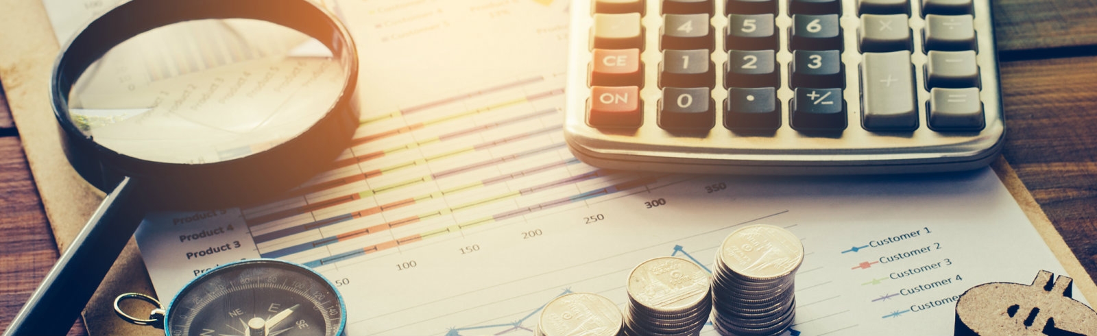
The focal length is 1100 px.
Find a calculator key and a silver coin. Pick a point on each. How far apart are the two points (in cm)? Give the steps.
Calculator key: pixel (888, 92), depth: about 30.5 cm
Silver coin: pixel (762, 252), depth: about 26.5 cm
Offset across the image: about 6.0 cm
Depth offset = 30.5 - 26.5 = 4.0 cm
Distance = sqrt(offset across the image^2 + depth offset^2) = sqrt(6.0^2 + 4.0^2) = 7.2 cm
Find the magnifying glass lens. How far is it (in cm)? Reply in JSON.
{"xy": [206, 91], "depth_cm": 33.3}
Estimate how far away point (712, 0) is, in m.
0.324
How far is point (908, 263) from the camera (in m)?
0.292
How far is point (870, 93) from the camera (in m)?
0.306
